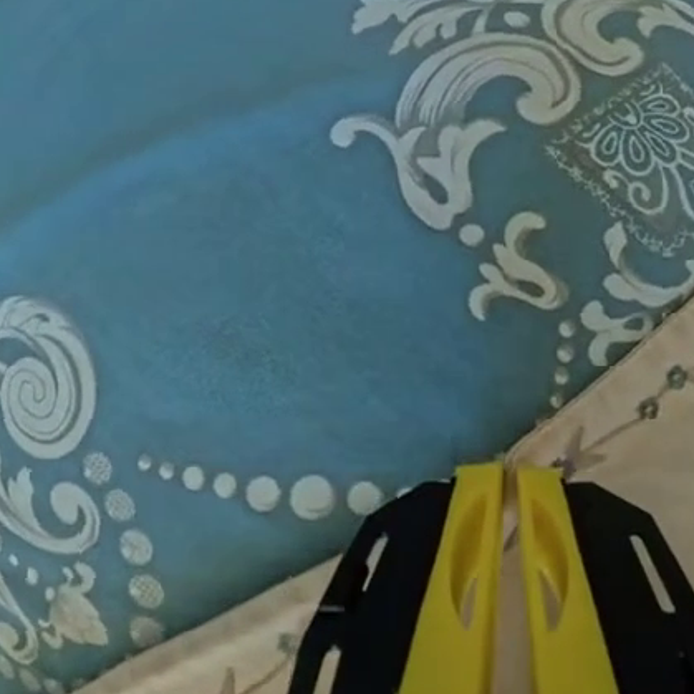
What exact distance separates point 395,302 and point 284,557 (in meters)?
0.12

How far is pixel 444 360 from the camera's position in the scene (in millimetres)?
198

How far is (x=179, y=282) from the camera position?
0.21 meters

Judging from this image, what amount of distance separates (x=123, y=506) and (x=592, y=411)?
0.22m

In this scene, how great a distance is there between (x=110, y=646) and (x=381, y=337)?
7.77 inches

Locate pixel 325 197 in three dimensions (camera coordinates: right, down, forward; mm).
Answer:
(-12, -65, 208)

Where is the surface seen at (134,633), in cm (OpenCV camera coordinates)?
(-11.3, 12.3, 19.2)

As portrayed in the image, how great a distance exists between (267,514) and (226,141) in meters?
0.17

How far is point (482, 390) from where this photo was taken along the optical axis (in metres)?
0.20

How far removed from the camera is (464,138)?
0.683 ft

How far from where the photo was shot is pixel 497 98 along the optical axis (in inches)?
8.27

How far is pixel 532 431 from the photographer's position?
191 mm

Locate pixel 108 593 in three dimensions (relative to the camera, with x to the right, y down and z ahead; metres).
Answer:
(-0.122, 0.103, 0.195)

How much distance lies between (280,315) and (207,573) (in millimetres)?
116

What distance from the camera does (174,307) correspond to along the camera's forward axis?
0.21 m

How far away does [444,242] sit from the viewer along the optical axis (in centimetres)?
20.3

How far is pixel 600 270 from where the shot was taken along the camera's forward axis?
19.8 cm

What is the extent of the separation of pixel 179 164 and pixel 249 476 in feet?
0.47
